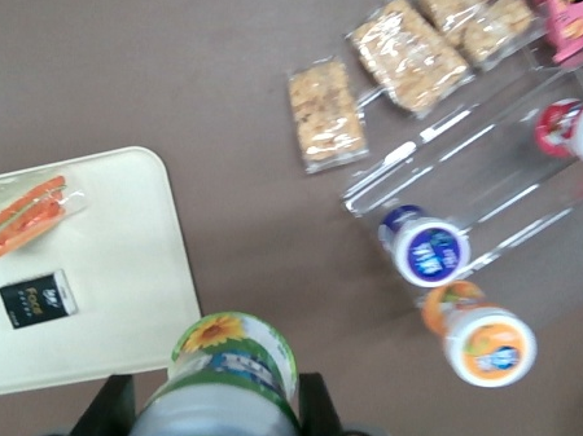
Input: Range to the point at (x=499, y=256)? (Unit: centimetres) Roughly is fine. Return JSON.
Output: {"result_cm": 59}
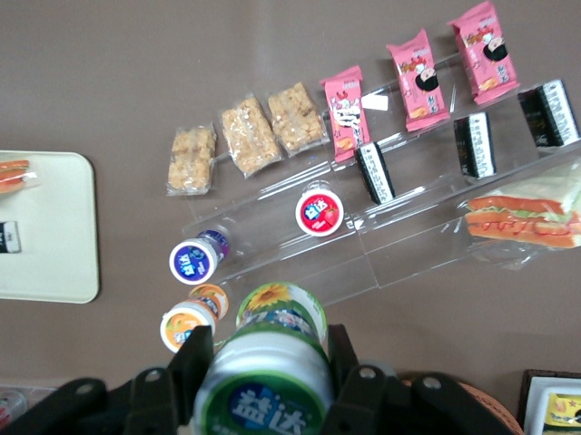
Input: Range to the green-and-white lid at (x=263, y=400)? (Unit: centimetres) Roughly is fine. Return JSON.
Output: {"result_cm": 12}
